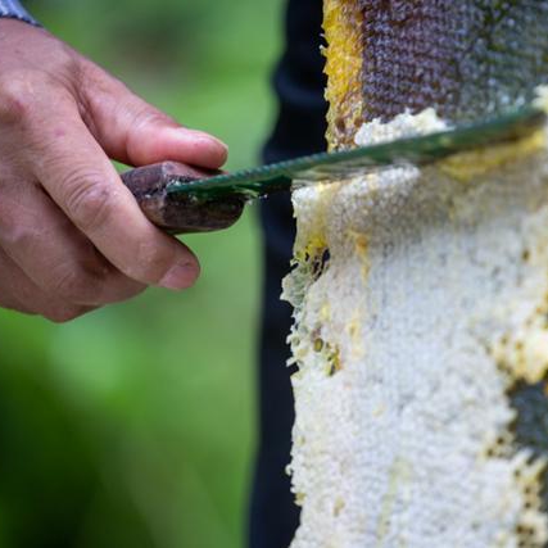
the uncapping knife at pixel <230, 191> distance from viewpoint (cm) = 56.5
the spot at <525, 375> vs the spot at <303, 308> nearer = spot at <525, 375>
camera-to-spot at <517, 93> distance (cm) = 51.6
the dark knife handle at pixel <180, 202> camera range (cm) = 58.1
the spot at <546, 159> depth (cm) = 49.3
